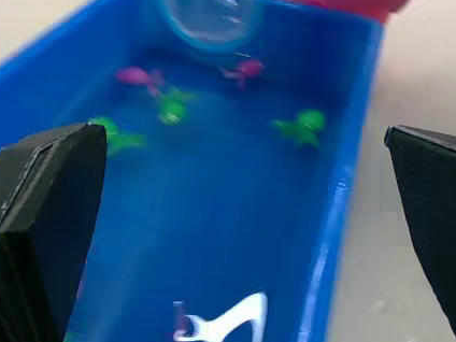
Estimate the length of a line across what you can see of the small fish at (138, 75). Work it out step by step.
Actual span: about 3.3 cm
Edge pixels: (122, 68), (161, 85)
Span in pixels = sqrt((161 - 122)^2 + (85 - 68)^2) = 43 px
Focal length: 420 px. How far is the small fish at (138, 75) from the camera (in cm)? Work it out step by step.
Depth = focal length * actual span / span in pixels = 420 * 3.3 / 43 = 32.2 cm
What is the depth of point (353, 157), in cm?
20.9
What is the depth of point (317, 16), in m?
0.302
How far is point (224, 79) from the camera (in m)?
0.336
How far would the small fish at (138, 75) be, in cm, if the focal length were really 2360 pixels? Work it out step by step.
Depth = focal length * actual span / span in pixels = 2360 * 3.3 / 43 = 181.1 cm
